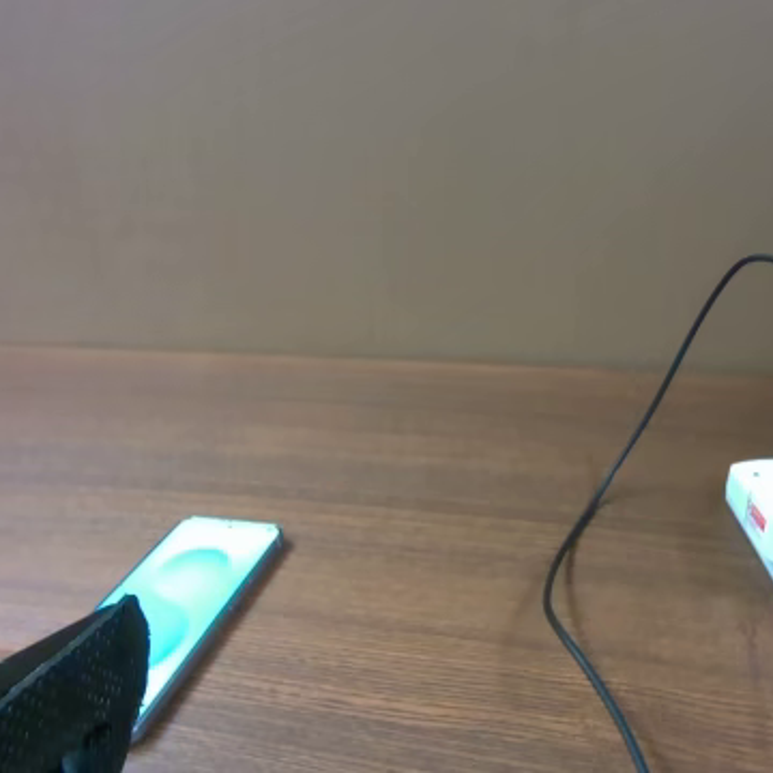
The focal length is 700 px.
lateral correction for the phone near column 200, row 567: Left
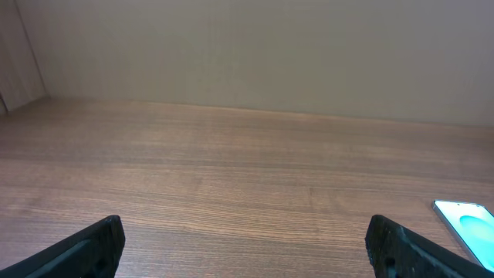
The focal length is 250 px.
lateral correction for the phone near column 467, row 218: Right
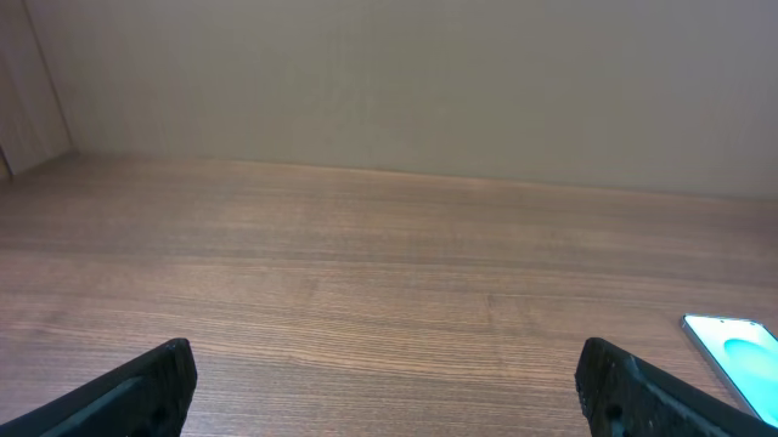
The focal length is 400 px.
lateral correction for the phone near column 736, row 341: Right
